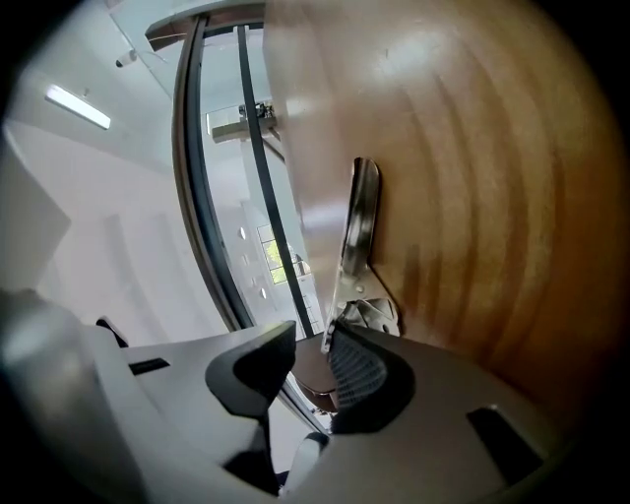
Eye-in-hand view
Q1. i need the depth for the spot at x=192, y=185
a) 0.53m b) 0.31m
A1. b

Q2. Estimate depth: the spot at x=202, y=168.
a) 0.06m b) 0.32m c) 0.18m d) 0.11m
A2. b

Q3. Depth estimate for the spot at x=197, y=287, please.
a) 6.25m b) 2.15m c) 1.26m d) 3.67m
A3. d

Q4. Please tell me the depth of the spot at x=247, y=150 as seen from the camera.
a) 2.31m b) 1.13m c) 1.62m
A4. c

Q5. What's the distance to the spot at x=186, y=270 from the camera position?
a) 12.02m b) 3.38m c) 1.79m d) 6.37m
A5. b

Q6. Can you estimate how far the spot at x=202, y=168 is from the spot at x=247, y=150?
a) 15.16m b) 3.64m c) 7.42m d) 1.78m
A6. d

Q7. From where this photo was taken, how far away is the spot at x=204, y=309?
a) 3.69m b) 7.45m
A7. a

